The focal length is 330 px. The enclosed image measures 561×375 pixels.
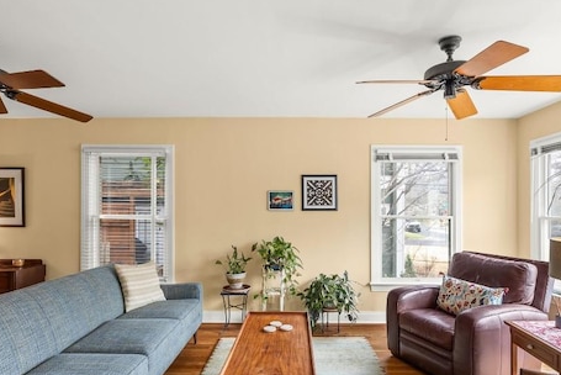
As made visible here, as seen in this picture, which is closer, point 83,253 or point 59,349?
point 59,349

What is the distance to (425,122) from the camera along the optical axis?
166 inches

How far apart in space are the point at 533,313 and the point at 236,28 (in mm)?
2987

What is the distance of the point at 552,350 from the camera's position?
1837 mm

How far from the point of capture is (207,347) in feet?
10.8

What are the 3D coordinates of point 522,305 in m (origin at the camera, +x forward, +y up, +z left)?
(2.54, -0.95, -1.94)

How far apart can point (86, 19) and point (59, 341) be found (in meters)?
2.07

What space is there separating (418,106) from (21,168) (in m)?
4.87

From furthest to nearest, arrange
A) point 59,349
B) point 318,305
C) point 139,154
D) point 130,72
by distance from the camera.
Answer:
point 139,154 → point 318,305 → point 130,72 → point 59,349

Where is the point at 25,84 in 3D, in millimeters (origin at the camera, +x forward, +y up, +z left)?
(2270, 662, 1667)

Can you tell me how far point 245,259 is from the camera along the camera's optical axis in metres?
4.05

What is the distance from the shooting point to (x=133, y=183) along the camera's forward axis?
4.27m

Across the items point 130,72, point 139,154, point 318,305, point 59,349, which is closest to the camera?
point 59,349

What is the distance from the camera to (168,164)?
167 inches

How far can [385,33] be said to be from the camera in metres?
2.28

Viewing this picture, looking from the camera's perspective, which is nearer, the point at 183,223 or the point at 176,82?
the point at 176,82

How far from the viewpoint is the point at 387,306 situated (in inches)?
124

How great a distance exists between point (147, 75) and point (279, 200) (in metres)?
1.98

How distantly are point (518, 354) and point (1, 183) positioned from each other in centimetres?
576

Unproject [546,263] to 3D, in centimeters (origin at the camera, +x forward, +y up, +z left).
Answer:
(264, -63, -221)

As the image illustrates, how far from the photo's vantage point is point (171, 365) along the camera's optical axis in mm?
2903

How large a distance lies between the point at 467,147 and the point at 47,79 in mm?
4317

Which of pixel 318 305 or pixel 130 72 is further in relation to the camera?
pixel 318 305
